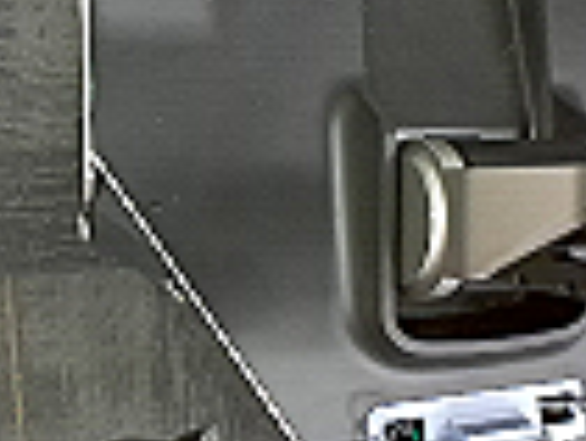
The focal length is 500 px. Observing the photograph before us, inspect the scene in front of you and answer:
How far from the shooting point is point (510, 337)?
0.434 metres

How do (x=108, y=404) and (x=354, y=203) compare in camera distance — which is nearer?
(x=354, y=203)

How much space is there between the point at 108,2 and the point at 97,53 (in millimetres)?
40

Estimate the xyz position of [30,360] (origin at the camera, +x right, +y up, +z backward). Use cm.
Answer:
(-34.2, -18.2, -63.2)

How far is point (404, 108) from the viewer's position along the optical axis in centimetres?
47.4

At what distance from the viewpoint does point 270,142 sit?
0.409 m

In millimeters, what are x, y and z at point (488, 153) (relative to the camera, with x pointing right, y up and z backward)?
(149, 51, -389)

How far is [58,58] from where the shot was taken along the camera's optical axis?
2.051ft

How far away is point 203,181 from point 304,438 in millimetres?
223

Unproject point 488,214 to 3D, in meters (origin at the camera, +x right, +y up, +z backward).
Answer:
(0.134, 0.004, -0.348)

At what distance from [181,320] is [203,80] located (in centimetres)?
39.0

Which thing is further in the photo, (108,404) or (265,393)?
(108,404)

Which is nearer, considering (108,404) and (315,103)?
(315,103)

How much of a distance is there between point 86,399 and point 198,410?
152mm

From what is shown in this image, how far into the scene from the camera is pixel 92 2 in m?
0.375

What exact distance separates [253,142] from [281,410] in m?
0.217

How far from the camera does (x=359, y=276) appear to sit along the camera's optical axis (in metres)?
0.412

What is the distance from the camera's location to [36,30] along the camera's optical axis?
2.021 ft

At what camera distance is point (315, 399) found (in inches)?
15.91

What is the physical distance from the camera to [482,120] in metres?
0.496

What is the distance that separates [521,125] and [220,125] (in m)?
0.306
